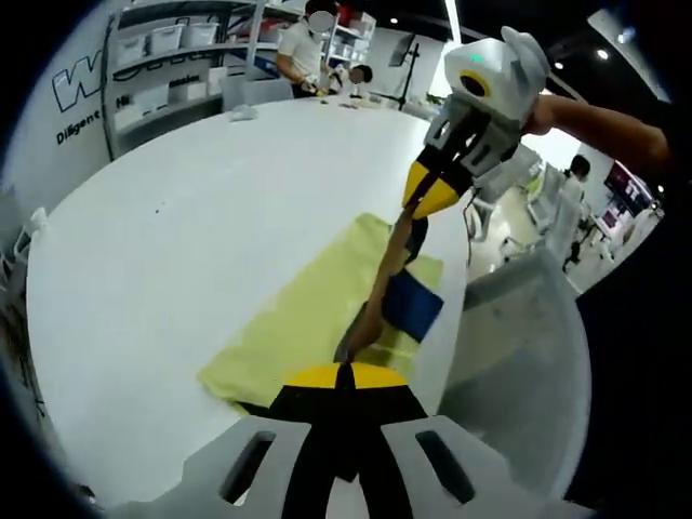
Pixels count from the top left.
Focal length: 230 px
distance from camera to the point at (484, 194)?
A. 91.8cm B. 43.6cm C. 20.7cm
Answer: A.
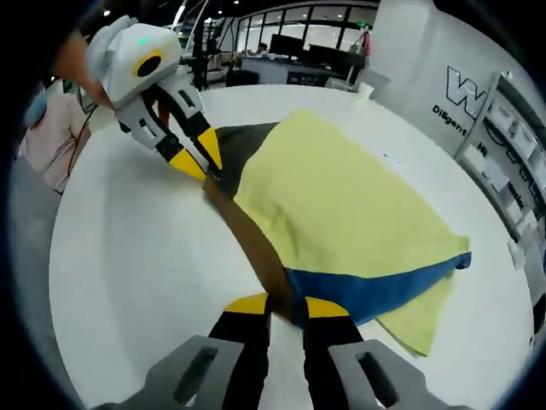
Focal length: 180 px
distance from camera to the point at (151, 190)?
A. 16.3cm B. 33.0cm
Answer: A.
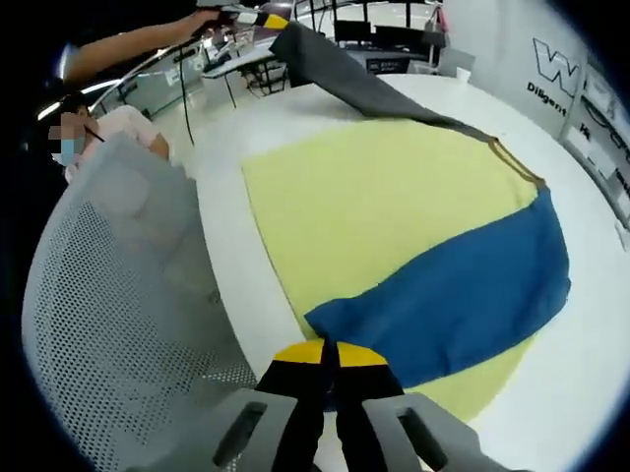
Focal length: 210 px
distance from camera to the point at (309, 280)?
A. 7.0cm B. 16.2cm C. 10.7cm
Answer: B.
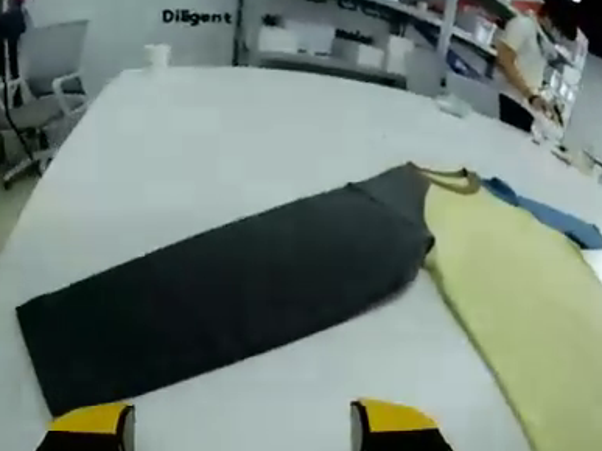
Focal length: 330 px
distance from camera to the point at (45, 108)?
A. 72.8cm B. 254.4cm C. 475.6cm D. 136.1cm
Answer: D.
